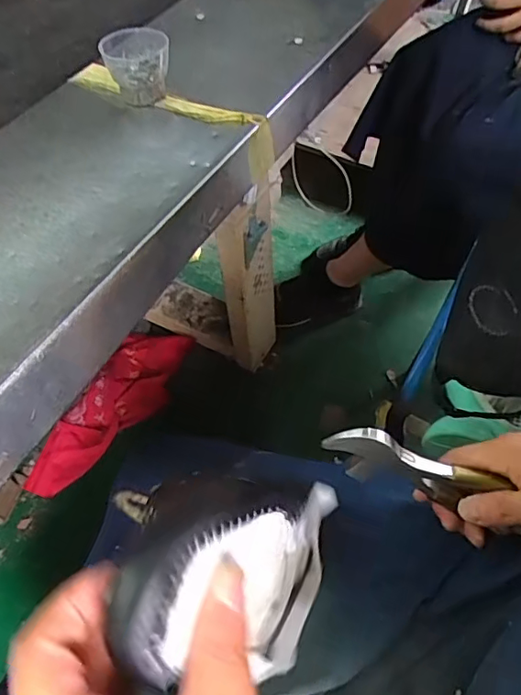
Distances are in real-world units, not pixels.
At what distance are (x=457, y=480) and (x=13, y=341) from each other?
32.8cm

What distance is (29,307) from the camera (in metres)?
0.401

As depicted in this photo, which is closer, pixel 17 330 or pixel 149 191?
pixel 17 330

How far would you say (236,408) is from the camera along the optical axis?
0.956m

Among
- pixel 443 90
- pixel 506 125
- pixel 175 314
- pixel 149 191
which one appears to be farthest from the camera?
pixel 175 314

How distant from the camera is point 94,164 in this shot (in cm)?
48.7

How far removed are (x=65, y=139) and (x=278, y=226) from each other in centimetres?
93.9

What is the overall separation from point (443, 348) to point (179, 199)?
30.5 cm

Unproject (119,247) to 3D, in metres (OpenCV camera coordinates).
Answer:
(-0.110, -0.079, 0.426)

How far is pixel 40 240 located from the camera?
0.438 meters

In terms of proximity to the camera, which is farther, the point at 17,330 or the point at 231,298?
the point at 231,298

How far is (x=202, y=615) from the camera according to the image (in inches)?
7.70

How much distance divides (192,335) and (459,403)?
615 mm

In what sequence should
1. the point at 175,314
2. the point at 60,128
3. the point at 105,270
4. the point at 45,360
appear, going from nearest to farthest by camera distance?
the point at 45,360 < the point at 105,270 < the point at 60,128 < the point at 175,314

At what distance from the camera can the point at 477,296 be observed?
59.0cm

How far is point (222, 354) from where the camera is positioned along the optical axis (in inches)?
44.96

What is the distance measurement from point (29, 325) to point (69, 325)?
0.030m

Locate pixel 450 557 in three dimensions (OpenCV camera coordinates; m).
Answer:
(0.147, 0.162, 0.418)

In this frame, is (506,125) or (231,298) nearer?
(506,125)

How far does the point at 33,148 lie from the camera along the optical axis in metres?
0.507

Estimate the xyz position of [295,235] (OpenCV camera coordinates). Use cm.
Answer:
(9.1, -29.1, 140.3)

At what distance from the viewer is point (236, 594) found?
0.670ft

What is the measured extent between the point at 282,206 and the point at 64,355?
44.98 inches
